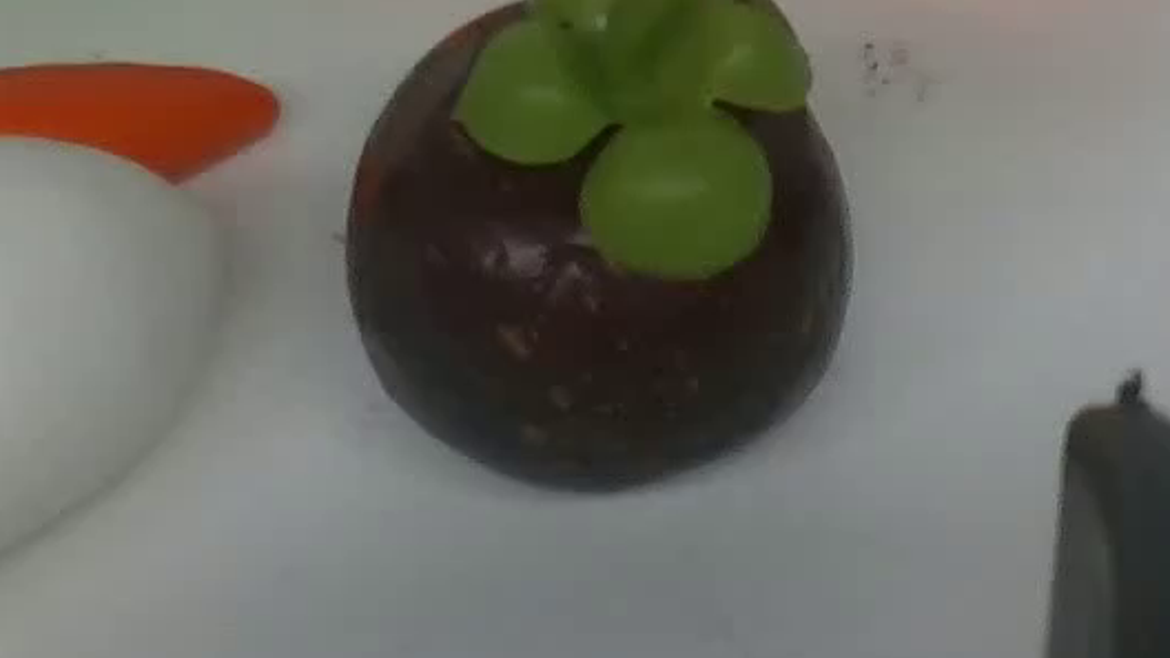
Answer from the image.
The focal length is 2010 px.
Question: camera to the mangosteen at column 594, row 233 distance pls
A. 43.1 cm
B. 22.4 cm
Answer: B.

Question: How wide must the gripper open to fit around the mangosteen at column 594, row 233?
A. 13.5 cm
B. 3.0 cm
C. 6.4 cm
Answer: C.

